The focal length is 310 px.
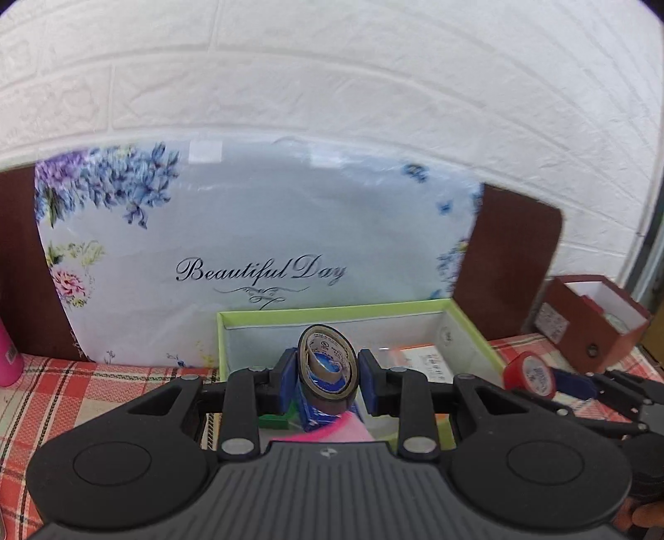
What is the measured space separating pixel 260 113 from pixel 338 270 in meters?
0.174

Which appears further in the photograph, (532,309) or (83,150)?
(532,309)

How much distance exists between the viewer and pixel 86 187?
209 millimetres

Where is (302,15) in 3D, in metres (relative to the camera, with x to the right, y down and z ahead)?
(-0.023, -0.238, 0.200)

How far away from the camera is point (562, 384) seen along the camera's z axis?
0.601 ft

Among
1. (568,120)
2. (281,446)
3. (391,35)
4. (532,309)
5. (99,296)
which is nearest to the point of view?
(281,446)

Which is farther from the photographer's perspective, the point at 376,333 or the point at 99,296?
the point at 376,333

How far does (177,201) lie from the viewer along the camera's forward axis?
0.796ft

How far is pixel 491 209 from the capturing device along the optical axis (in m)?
0.331

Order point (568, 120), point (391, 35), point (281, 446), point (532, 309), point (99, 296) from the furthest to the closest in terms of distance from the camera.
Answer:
1. point (532, 309)
2. point (568, 120)
3. point (99, 296)
4. point (391, 35)
5. point (281, 446)

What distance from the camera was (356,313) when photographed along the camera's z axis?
338 mm

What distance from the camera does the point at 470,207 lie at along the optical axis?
0.321 metres

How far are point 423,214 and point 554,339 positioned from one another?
1.270ft

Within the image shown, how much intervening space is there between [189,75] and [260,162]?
10.9 centimetres

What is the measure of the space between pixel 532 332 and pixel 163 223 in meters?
0.620

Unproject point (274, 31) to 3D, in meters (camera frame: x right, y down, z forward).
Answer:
(-0.047, -0.221, 0.204)

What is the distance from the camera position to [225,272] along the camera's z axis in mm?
292

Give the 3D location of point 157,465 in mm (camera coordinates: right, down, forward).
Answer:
(-35, 38, 48)

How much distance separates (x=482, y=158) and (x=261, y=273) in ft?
0.944

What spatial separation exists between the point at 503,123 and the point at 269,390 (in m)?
0.383

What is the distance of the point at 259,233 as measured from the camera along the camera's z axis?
0.915ft

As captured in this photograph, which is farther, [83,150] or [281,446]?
[83,150]

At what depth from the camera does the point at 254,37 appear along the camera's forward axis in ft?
0.665
